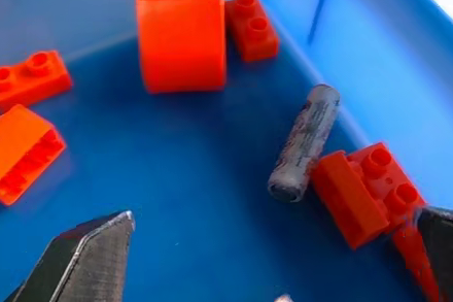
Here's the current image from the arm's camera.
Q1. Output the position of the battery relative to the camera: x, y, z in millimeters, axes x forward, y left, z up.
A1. (160, -31, 18)

